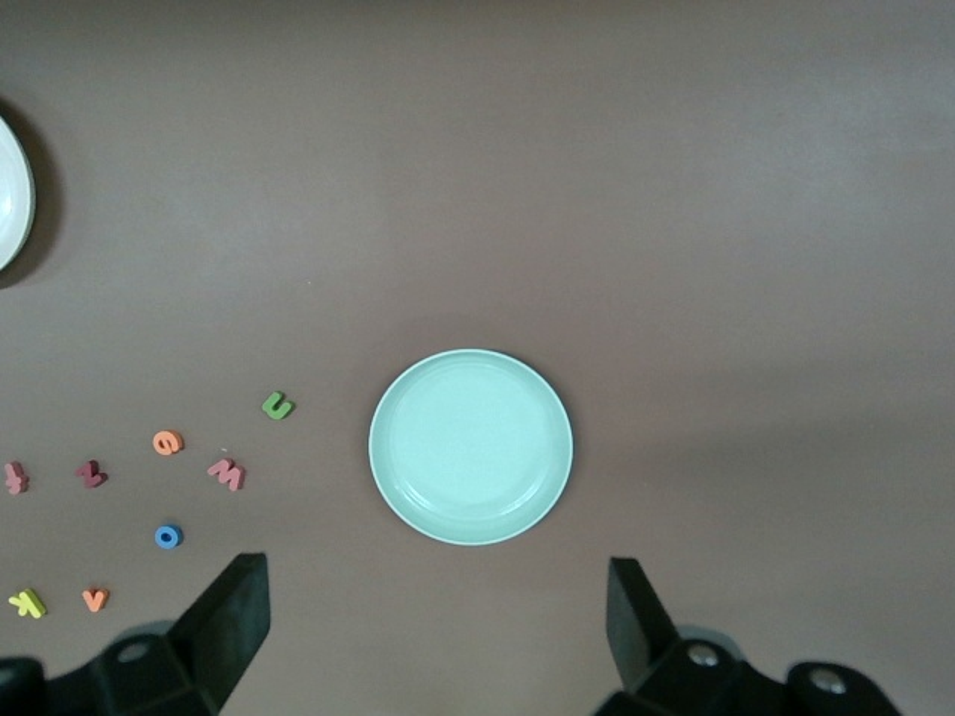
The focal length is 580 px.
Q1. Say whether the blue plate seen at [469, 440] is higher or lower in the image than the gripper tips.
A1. In the image, the blue plate seen at [469, 440] appears higher than the gripper tips.

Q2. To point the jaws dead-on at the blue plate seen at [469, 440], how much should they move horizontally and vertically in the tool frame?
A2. Move the gripper 0.1in to the right and 2.7in down.

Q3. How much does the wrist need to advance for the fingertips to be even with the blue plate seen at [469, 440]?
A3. Estimated 16.2in.

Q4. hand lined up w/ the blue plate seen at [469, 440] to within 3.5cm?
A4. no

